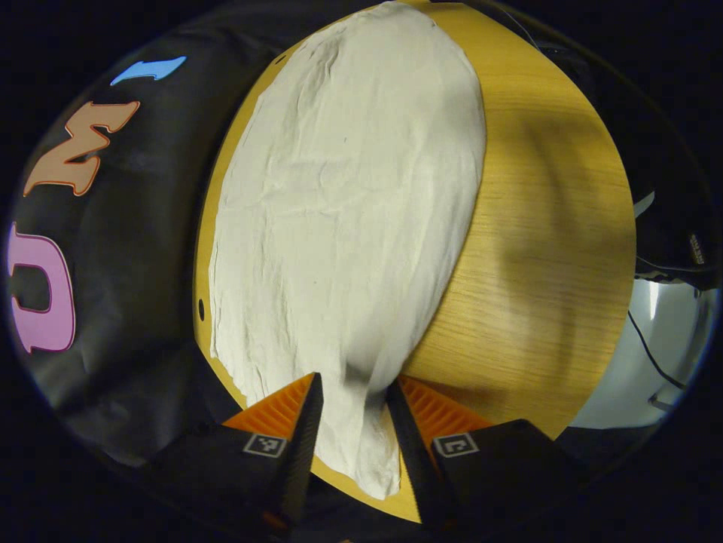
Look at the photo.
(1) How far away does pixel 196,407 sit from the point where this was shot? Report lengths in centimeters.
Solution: 42.6
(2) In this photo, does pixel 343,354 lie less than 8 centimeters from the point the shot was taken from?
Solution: No.
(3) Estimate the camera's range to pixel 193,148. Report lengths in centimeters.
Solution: 43.3
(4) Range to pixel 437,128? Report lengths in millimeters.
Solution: 118
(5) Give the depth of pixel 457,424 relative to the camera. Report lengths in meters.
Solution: 0.076
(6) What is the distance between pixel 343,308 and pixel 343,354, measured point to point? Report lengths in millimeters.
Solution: 38
